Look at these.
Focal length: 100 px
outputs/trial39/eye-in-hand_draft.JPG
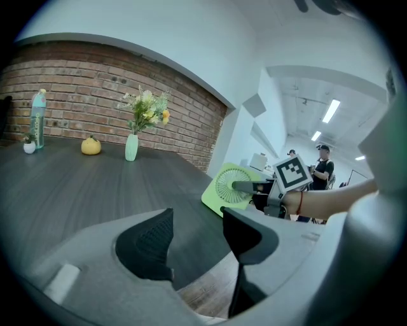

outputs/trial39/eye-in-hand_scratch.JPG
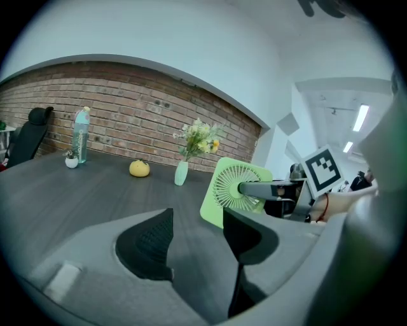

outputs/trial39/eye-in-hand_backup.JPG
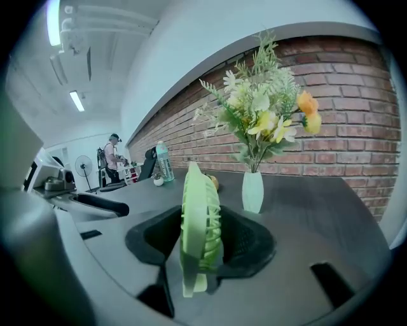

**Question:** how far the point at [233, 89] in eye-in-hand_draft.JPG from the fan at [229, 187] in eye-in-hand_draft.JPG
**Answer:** roughly 109.0 cm

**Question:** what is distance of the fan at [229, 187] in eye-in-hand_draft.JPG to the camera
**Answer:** roughly 28.2 cm

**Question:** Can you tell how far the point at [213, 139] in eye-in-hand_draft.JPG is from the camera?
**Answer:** roughly 114.0 cm

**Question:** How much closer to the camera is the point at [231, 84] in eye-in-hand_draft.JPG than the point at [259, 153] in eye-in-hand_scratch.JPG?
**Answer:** 19.8 cm

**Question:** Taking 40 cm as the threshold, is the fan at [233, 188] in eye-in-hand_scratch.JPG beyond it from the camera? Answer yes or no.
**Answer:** no

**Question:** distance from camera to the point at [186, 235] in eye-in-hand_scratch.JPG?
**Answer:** roughly 20.7 cm

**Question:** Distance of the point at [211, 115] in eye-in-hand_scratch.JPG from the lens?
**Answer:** roughly 78.2 cm

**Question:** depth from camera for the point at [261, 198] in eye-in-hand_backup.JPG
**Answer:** roughly 21.3 cm

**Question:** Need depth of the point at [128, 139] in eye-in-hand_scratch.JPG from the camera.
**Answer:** roughly 58.4 cm

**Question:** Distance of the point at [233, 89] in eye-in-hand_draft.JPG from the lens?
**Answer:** roughly 87.6 cm

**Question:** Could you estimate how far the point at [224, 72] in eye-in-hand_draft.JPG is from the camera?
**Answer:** roughly 73.2 cm

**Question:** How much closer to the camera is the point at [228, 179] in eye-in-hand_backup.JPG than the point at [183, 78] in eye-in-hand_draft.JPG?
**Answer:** 16.8 cm

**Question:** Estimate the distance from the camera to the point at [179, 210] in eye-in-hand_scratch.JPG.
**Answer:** roughly 30.1 cm

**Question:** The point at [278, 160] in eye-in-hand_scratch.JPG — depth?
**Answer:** roughly 104.8 cm

